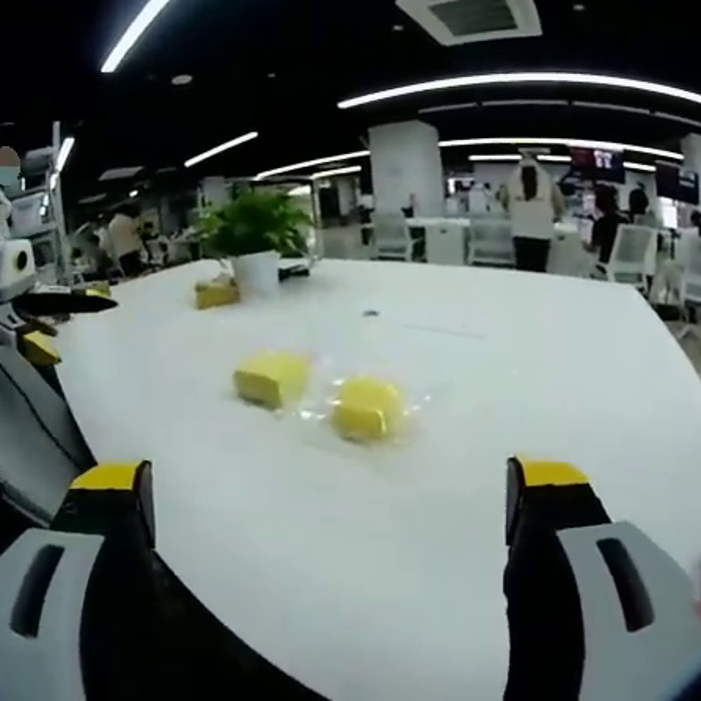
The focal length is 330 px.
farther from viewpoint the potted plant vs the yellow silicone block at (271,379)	potted plant
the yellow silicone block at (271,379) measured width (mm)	99
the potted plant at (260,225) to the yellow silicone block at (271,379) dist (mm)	623
